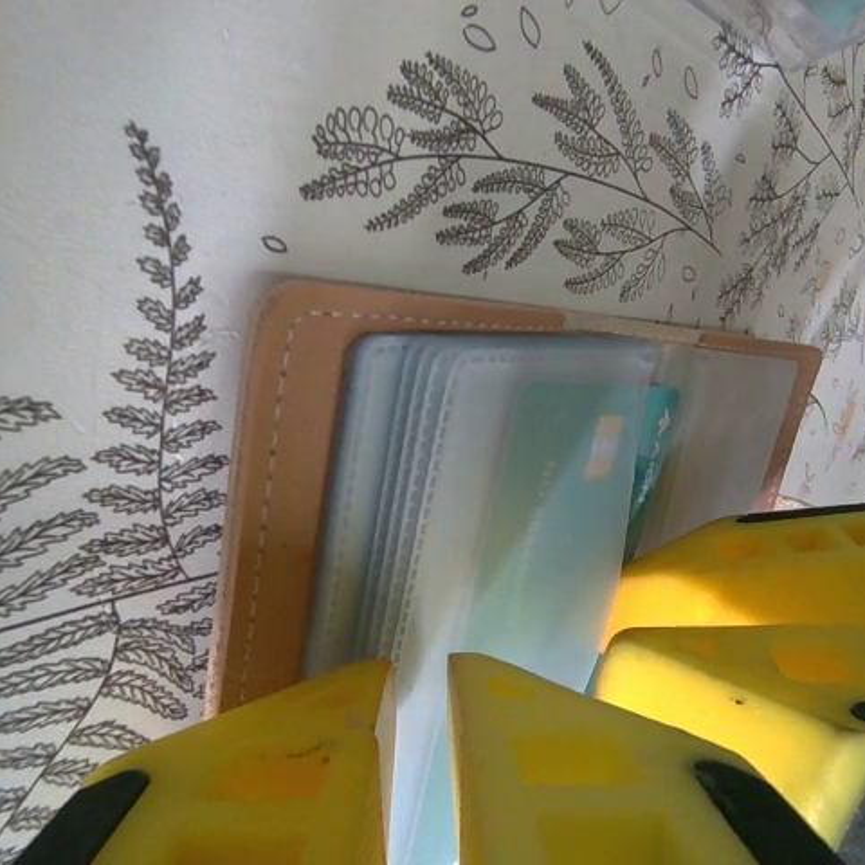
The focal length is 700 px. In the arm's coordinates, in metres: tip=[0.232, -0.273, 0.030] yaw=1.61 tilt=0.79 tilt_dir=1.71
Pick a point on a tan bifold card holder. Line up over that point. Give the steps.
Tan bifold card holder: pixel (748, 386)
Spot straight below the gripper: (402, 677)
Error right in the image ≈ 0.111 m
Error up in the image ≈ 0.016 m
Image right, in the arm's axes = (cos(yaw), sin(yaw)) = (cos(1.61), sin(1.61)) = (-0.039, 0.999)
Image up, in the arm's axes = (-sin(yaw), cos(yaw)) = (-0.999, -0.039)
Move = error right · image right + error up · image up = 0.111 · (-0.039, 0.999) + 0.016 · (-0.999, -0.039) = (-0.020, 0.110) m
Target = tip + move = (0.232, -0.273) + (-0.020, 0.110) = (0.212, -0.163) m
Distance to move = √((-0.020)² + 0.110²) = 0.112 m
Already lined up (within 0.02 m)? 0.112 ≥ 0.02, so no
